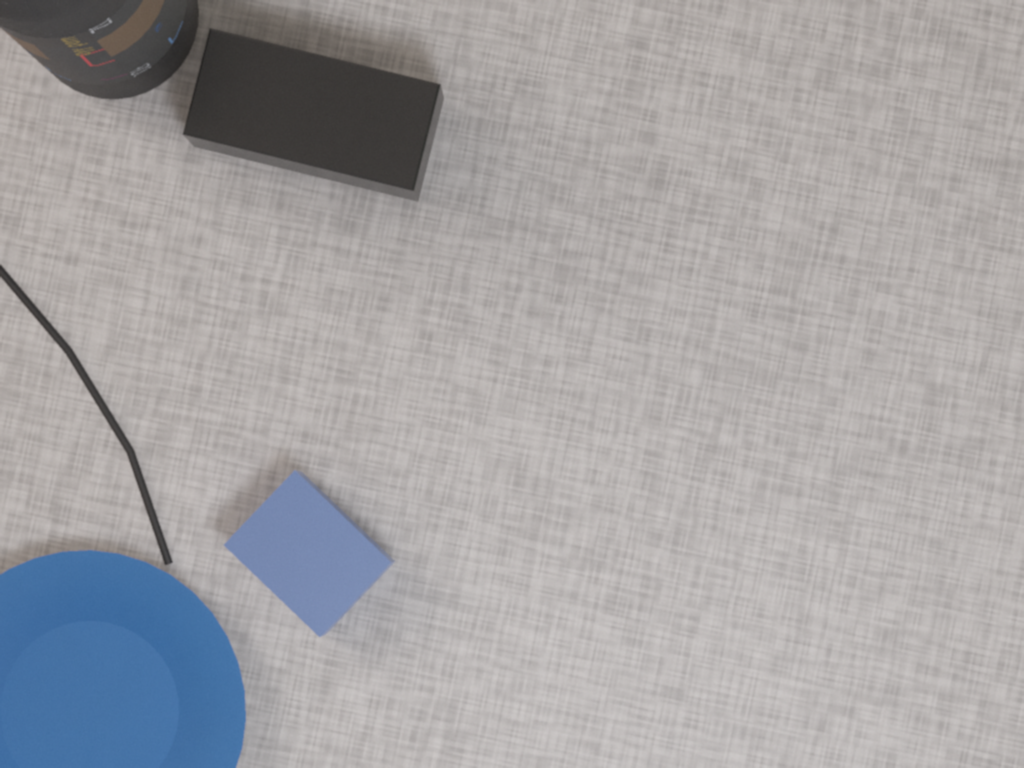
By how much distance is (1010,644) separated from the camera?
115.9 cm

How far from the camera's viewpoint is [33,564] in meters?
1.15

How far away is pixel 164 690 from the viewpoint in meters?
1.16

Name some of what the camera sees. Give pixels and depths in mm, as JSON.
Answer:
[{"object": "block", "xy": [314, 114], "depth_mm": 1135}]

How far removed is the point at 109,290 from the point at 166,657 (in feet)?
0.54

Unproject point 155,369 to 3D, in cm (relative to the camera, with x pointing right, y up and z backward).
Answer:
(-15.7, 0.6, -117.1)

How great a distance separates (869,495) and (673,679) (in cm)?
11.8

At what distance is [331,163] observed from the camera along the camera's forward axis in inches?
44.65

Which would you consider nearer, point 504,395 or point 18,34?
point 18,34

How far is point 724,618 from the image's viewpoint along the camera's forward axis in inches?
45.74

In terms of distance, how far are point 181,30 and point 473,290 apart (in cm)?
17.0

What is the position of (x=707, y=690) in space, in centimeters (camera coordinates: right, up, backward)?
(8.5, -13.4, -116.0)

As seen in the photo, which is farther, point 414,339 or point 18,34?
point 414,339

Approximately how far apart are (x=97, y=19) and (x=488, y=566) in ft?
0.99

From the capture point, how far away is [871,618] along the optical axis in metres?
1.16

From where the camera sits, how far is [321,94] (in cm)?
113.6

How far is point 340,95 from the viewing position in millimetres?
1136
